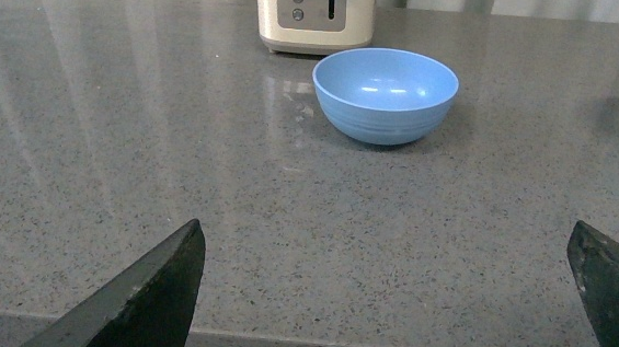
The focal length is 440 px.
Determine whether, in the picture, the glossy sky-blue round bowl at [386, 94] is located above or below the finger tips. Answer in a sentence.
The glossy sky-blue round bowl at [386, 94] appears above the finger tips in the picture.
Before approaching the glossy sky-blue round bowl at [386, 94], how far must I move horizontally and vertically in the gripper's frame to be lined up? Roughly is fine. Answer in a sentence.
The gripper should go 4 cm right and 12 cm down.
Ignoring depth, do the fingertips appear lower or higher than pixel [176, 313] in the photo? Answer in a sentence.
The fingertips are higher in the photo.
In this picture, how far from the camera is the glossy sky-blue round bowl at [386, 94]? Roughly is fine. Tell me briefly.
47 cm, roughly.
